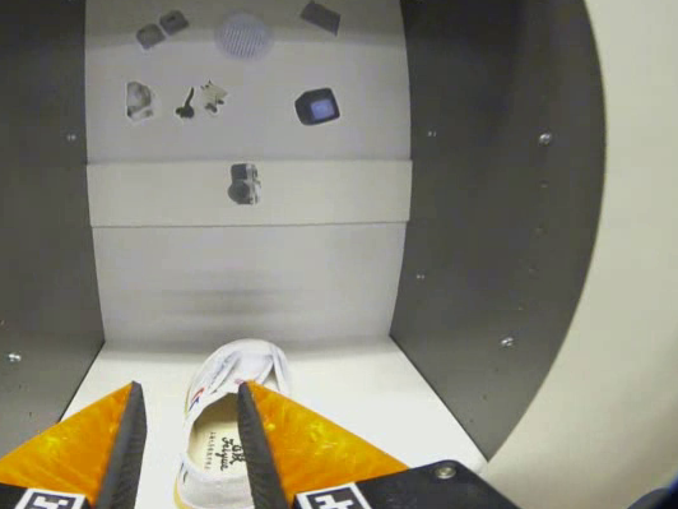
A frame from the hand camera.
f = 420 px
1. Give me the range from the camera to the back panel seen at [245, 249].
Approximately 440 millimeters.
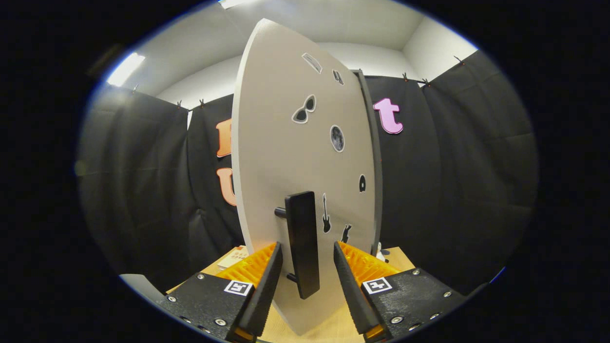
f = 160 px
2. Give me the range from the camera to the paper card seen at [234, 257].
Approximately 627 millimeters.
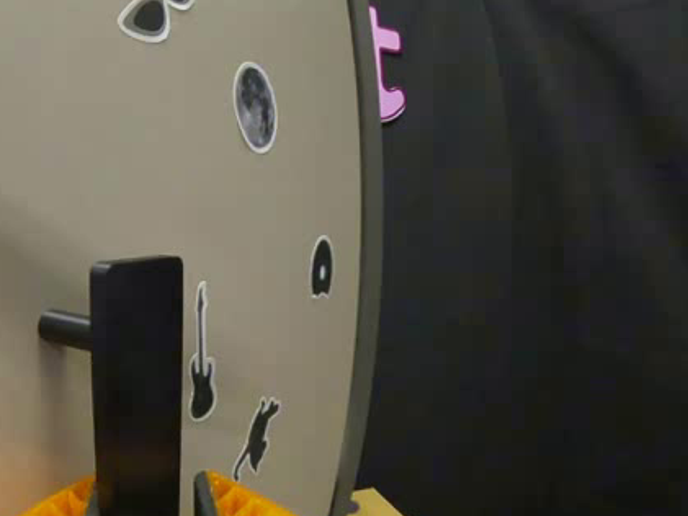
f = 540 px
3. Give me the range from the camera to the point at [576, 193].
Approximately 1052 millimeters.
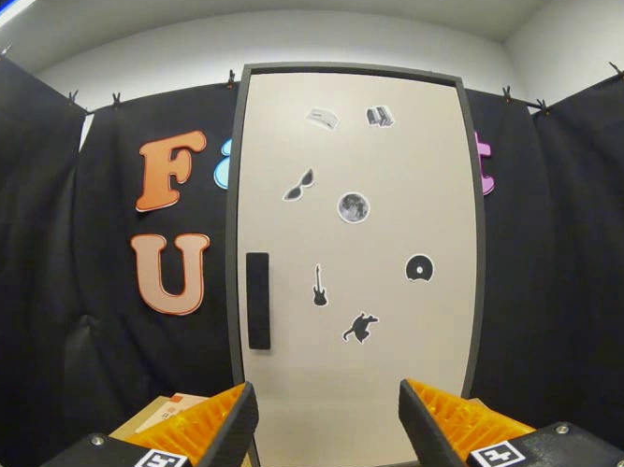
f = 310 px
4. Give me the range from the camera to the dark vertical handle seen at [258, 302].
Approximately 372 millimeters.
